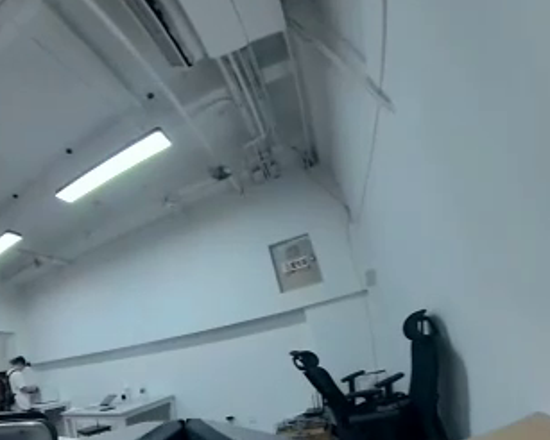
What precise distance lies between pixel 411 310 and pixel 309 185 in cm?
171.6

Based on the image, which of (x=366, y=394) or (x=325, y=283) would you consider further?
(x=325, y=283)

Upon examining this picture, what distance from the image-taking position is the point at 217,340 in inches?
107.11

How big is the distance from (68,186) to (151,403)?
7.644 feet

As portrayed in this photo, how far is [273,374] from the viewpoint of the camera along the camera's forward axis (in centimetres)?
251.2

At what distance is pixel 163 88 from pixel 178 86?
0.43 metres

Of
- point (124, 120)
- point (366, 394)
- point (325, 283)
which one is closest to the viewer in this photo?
point (366, 394)

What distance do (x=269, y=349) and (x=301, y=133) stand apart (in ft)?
7.29

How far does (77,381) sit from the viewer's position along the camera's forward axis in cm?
275.3

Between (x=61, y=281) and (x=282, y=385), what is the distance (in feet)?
12.00

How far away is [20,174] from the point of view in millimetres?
2070

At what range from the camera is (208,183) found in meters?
2.93

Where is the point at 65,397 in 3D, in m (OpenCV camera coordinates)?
(-3.121, 2.677, 2.683)

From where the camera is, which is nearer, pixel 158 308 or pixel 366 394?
pixel 366 394

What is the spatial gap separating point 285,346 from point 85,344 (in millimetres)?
2834

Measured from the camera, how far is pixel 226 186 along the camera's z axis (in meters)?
3.20

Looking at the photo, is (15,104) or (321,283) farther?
(321,283)

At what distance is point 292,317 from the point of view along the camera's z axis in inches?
105.93

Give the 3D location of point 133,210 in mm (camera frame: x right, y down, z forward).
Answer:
(-1743, -190, 3131)

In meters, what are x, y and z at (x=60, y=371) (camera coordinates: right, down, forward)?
(-3.288, 2.287, 2.858)

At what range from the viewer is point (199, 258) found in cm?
300.5

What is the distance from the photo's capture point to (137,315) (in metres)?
2.90

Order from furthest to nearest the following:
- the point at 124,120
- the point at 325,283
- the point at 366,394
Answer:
the point at 325,283 > the point at 124,120 > the point at 366,394
